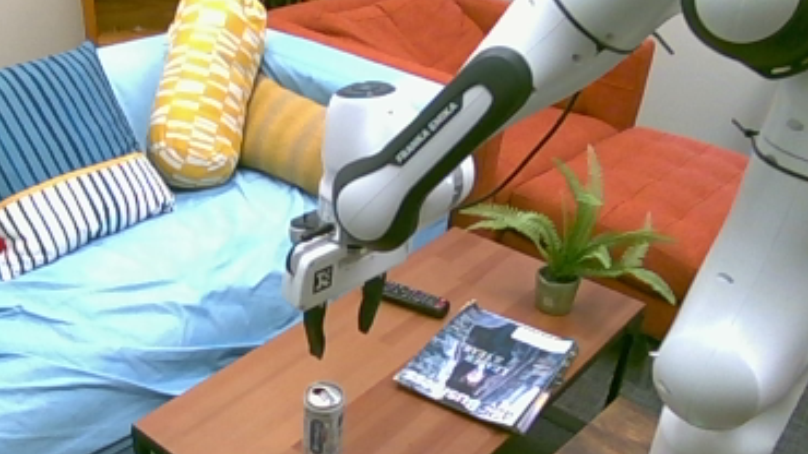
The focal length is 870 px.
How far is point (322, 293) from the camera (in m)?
1.04
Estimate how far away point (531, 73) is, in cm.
75.3
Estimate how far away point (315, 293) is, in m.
1.04
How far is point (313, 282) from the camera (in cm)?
102.3
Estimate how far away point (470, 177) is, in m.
0.94
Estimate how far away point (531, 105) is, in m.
0.77
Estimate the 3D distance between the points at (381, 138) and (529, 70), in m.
0.23
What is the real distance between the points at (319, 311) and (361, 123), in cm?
24.4
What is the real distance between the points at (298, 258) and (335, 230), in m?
0.06
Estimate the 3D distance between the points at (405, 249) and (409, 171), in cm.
30.0
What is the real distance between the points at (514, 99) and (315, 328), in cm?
42.9
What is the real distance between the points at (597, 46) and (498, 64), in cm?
8.2
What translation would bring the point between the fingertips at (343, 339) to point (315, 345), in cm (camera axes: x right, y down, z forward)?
-3.8, 0.8, -3.4
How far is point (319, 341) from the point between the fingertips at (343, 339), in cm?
5.9
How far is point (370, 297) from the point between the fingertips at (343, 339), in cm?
6.5
